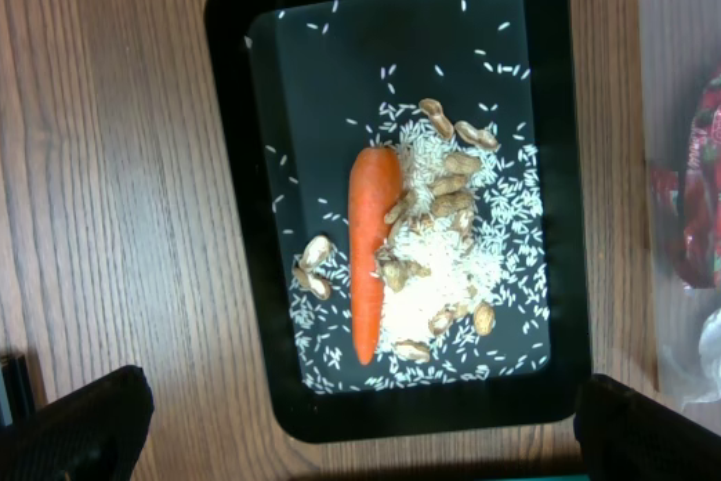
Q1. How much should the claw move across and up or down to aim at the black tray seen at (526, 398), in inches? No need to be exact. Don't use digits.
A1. Four inches to the right; six inches down

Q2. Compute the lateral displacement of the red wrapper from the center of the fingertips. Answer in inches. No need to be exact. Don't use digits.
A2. Seven inches to the right

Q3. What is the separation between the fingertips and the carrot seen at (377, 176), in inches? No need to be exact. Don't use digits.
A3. Seven inches

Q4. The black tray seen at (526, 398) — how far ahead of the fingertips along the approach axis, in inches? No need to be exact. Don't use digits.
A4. Six inches

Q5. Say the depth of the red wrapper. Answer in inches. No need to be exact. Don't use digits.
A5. Nine inches

